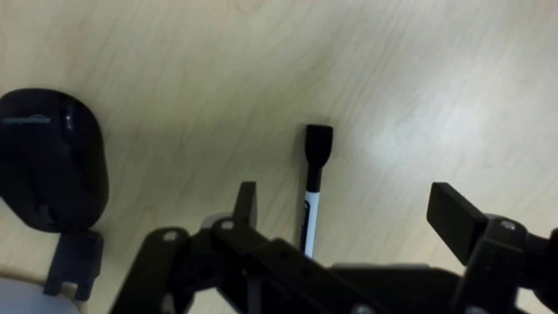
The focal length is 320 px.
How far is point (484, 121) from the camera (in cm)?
23.3
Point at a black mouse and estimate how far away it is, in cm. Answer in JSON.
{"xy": [53, 164], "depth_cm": 18.9}
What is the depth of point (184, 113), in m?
0.22
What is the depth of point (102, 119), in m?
0.22
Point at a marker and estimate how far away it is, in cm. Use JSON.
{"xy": [318, 143], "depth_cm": 22.0}
